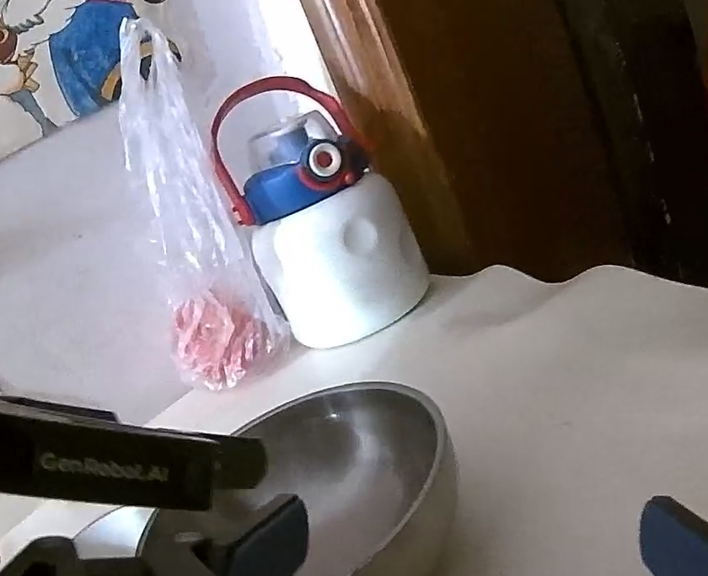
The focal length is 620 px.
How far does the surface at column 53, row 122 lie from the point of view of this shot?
Around 452 millimetres.

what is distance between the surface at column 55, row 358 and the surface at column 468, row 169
Around 364 millimetres.

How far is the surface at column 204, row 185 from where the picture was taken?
Around 403 millimetres.

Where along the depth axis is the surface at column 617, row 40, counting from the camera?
Around 556 millimetres.

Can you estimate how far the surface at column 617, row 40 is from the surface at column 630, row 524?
Around 526 millimetres.

